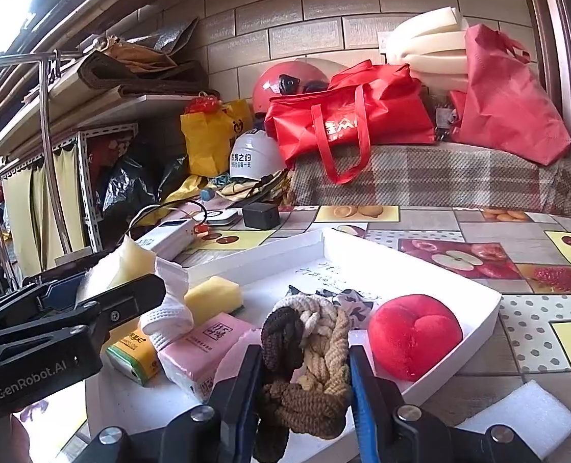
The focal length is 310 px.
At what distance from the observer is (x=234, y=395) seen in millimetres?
84

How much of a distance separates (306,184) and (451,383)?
0.66 metres

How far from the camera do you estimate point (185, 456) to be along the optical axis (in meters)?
0.06

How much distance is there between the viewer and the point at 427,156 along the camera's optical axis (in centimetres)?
65.2

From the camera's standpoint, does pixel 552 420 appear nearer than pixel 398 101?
Yes

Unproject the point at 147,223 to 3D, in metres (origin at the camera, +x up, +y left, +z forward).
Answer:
(0.045, 0.549, 1.170)

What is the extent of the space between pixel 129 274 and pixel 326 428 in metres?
0.13

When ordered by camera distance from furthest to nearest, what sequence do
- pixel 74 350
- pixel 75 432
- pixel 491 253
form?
pixel 491 253
pixel 75 432
pixel 74 350

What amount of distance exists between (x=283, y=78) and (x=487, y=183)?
0.60m

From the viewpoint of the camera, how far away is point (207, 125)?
92.2cm

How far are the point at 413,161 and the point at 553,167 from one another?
1.097ft

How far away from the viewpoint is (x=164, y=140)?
3.964 feet

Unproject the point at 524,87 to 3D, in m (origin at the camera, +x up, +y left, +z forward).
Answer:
(0.352, -0.522, 0.503)

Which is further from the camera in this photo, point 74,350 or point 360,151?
point 360,151

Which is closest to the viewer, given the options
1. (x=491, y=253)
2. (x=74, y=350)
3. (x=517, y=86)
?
(x=74, y=350)

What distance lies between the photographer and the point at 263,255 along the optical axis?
0.37 m

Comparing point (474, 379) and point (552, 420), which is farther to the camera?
point (474, 379)

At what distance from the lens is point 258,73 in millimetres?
1082

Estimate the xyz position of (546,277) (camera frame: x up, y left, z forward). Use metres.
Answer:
(-0.044, -0.320, 0.286)

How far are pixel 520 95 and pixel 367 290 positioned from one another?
60.1 cm

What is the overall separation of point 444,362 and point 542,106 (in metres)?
0.67

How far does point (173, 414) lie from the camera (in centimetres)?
18.4

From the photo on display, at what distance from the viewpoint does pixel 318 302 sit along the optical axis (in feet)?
0.40
